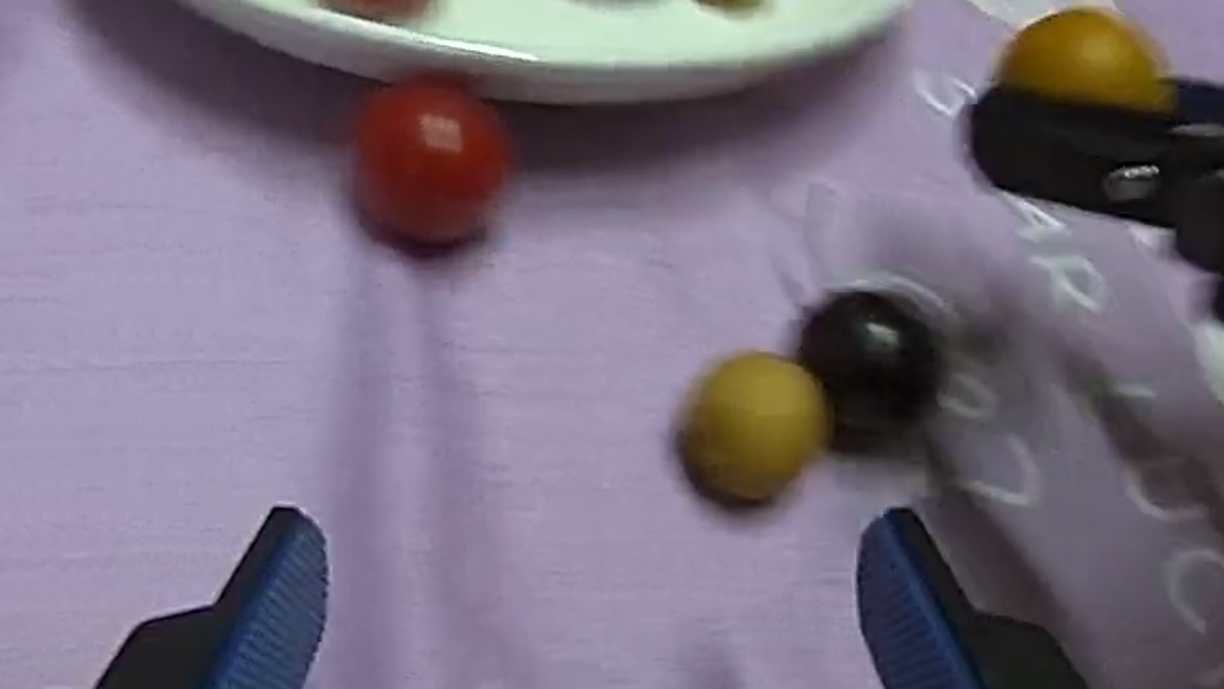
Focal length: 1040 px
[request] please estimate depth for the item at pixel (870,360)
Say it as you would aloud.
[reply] Seven inches
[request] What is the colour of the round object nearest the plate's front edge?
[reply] Red.
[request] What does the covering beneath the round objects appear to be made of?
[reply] Fabric.
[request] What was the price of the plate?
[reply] The photo cannot tell.
